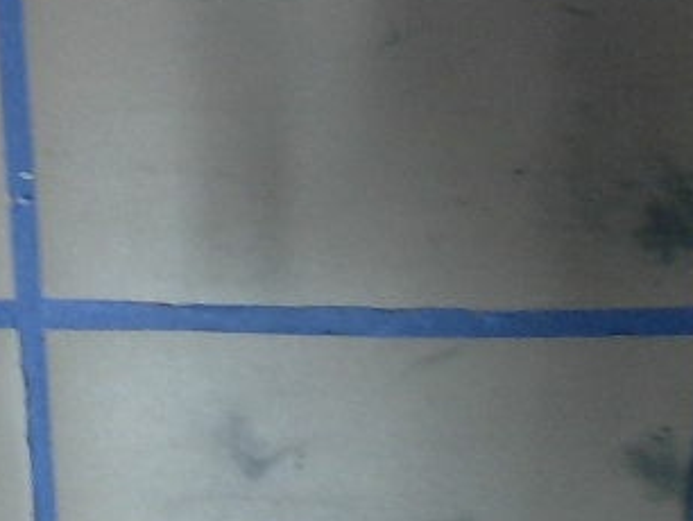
* **measured depth of point x=565, y=402 (cm):** 37.6
* **sensor-to-point x=671, y=282 distance (cm):** 36.9
* **estimated 3D distance, point x=565, y=402 to point x=517, y=205 (cm):** 7.3
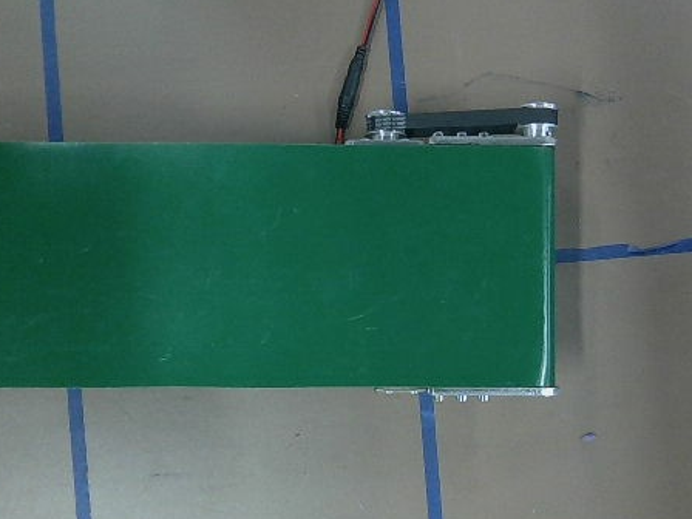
* **measured depth of point x=116, y=374 (cm):** 44.5
* **sensor-to-point x=150, y=73 distance (cm):** 52.4
* **estimated 3D distance, point x=243, y=73 to point x=340, y=132 (cm):** 8.1
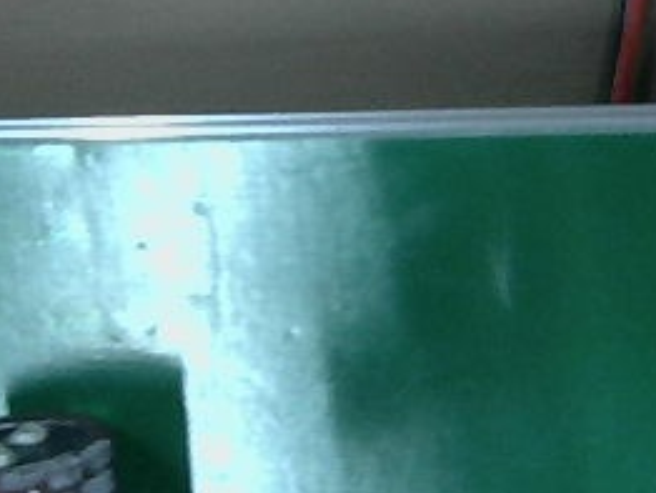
* **measured depth of point x=331, y=98 (cm):** 24.2
* **sensor-to-point x=399, y=76 distance (cm):** 23.7
* **estimated 3D distance, point x=399, y=76 to point x=589, y=158 (cm):** 8.0
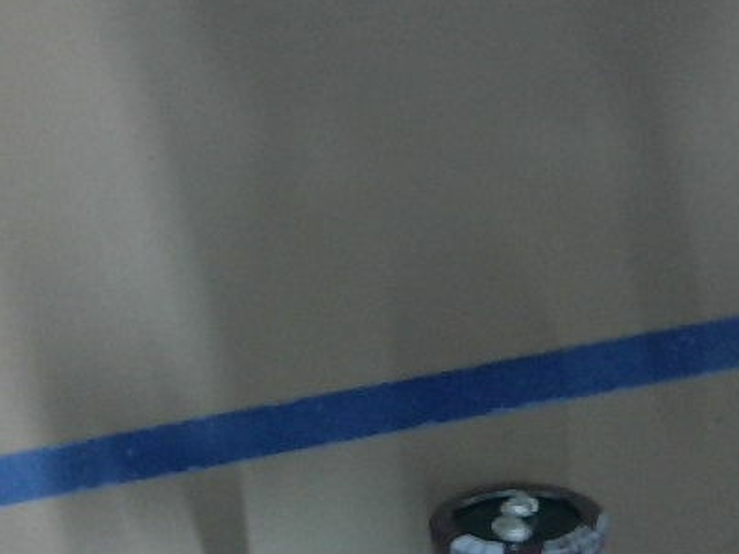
* **measured depth of point x=536, y=216 (cm):** 15.6
* **sensor-to-point x=581, y=168 distance (cm):** 15.4
* **estimated 3D distance, point x=557, y=67 to point x=545, y=137 (cm):** 1.2
